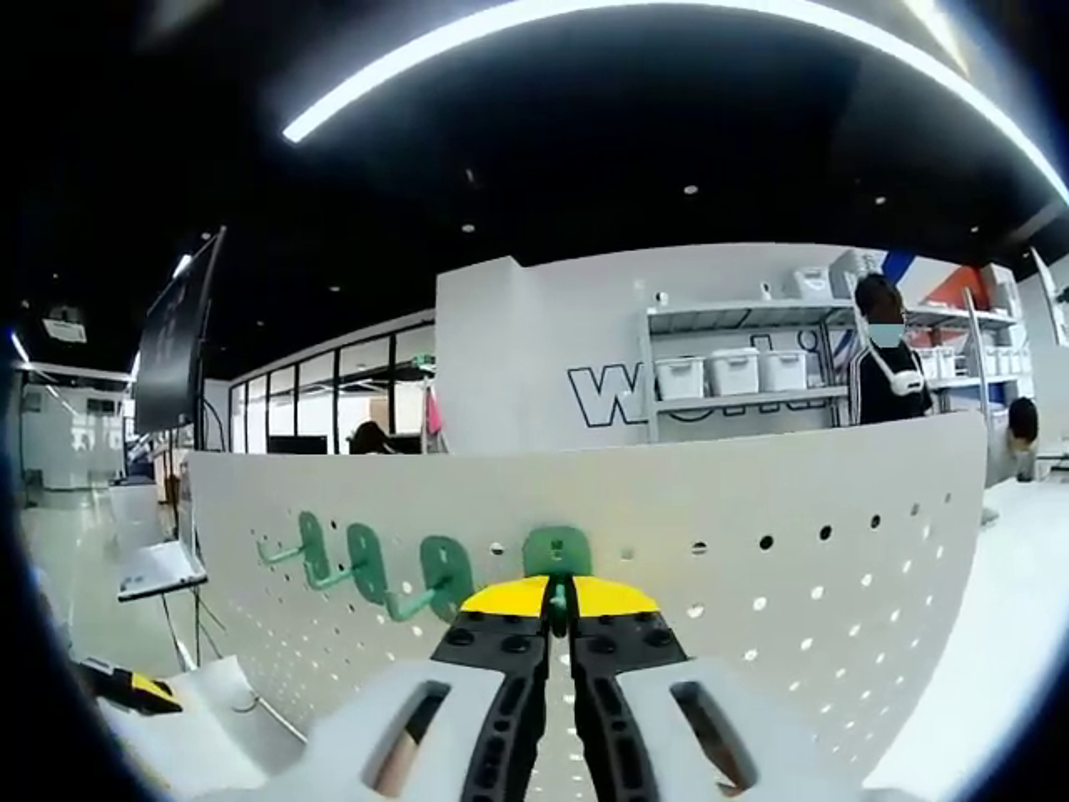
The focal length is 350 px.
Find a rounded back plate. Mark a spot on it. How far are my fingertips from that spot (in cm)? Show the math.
Where the fingertips would meet: pixel (583, 554), depth ≈ 12.8 cm
Rounded back plate: pixel (557, 552), depth ≈ 12.1 cm
Forward = object depth − fingertip depth = 12.1 − 12.8 = -0.7 cm
Right of the fingertips ≈ -1.0 cm
Down from the fingertips ≈ -0.4 cm
Total distance = √(forward² + right² + down²) = √((-0.7)² + (-1.0)² + (-0.4)²) = 1.3 cm
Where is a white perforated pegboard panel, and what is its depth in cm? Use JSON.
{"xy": [802, 570], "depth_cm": 9.9}
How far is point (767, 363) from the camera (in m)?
1.787
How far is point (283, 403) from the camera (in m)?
4.295
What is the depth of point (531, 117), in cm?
150.3
